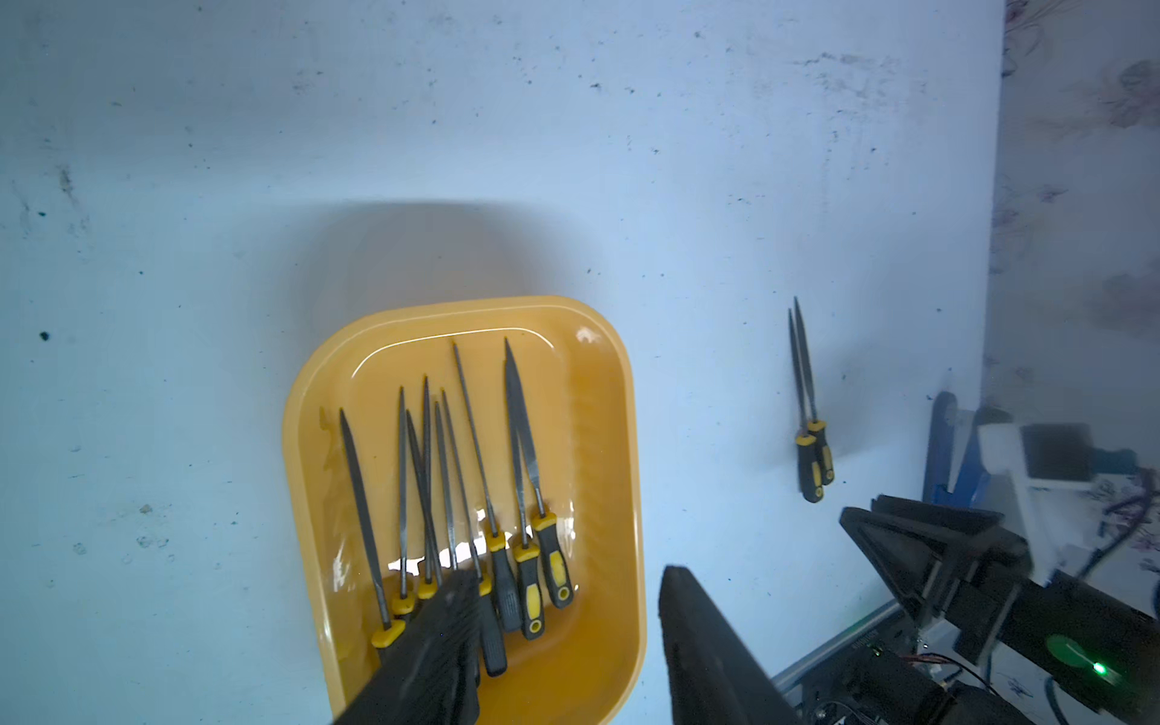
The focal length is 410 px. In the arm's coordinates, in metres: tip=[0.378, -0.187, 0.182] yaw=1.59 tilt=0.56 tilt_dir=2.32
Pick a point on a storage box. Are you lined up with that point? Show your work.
Storage box: pixel (606, 439)
Going straight down, the gripper lands at: (455, 415)
Error right in the picture: about 0.086 m
Error up in the picture: about -0.014 m
Picture right, in the arm's axes = (cos(yaw), sin(yaw)) = (cos(1.59), sin(1.59)) = (-0.019, 1.000)
Picture up, in the arm's axes = (-sin(yaw), cos(yaw)) = (-1.000, -0.019)
Move = error right * picture right + error up * picture up = 0.086 * (-0.019, 1.000) + (-0.014) * (-1.000, -0.019) = (0.012, 0.086) m
Target = tip + move = (0.378, -0.187) + (0.012, 0.086) = (0.390, -0.101) m
Length of the move = sqrt(0.012^2 + 0.086^2) = 0.087 m
Lined up (within 0.02 m)? 0.087 >= 0.02, so no
